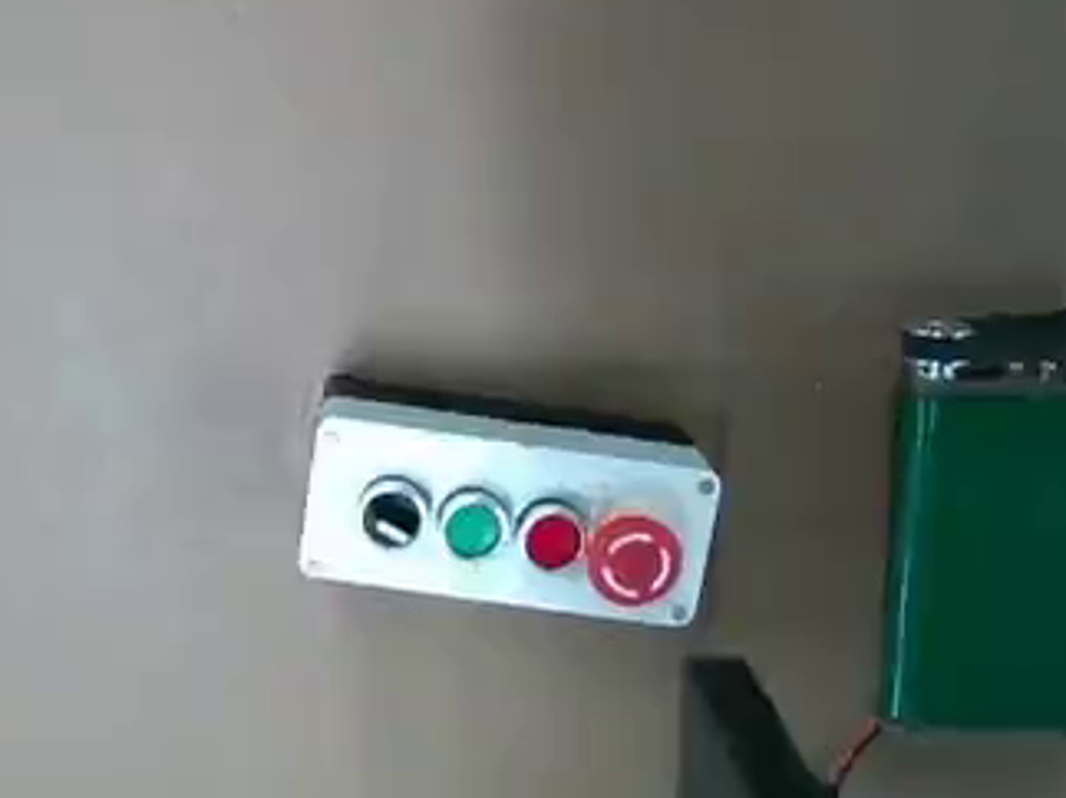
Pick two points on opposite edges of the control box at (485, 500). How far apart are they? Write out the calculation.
True size ≈ 16.8 cm
Opposite edges: (312, 476), (711, 533)
Size in the image = √((711 − 312)² + (533 − 476)²) = 403 px
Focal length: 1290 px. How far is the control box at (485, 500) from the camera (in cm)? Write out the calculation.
Distance from the camera = focal length × true size ÷ size in the image = 1290 × 16.8 ÷ 403 = 53.8 cm
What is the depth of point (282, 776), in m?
0.628
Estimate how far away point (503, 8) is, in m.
0.564
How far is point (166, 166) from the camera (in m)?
0.575
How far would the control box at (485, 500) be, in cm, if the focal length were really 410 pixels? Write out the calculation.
Distance from the camera = focal length × true size ÷ size in the image = 410 × 16.8 ÷ 403 = 17.1 cm
